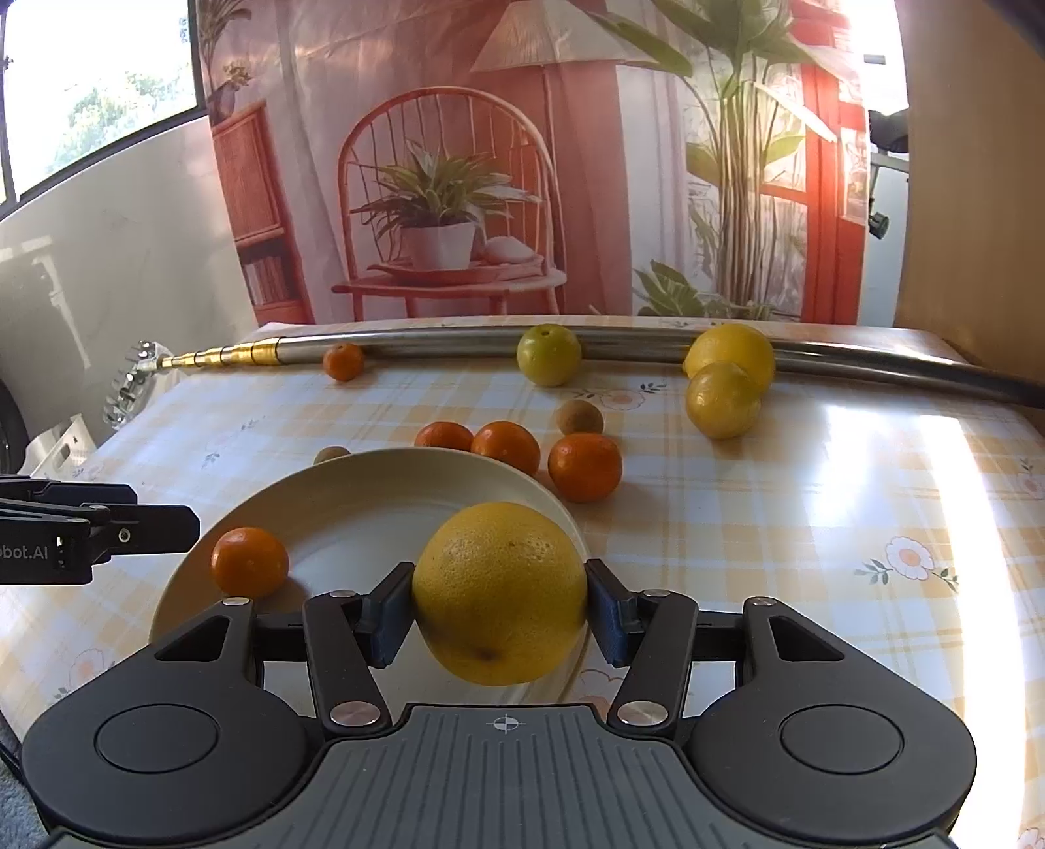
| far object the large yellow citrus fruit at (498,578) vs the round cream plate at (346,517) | The round cream plate. |
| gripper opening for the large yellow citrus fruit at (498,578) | 43 millimetres. |
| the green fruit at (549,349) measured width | 46 millimetres. |
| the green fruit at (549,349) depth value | 342 millimetres. |
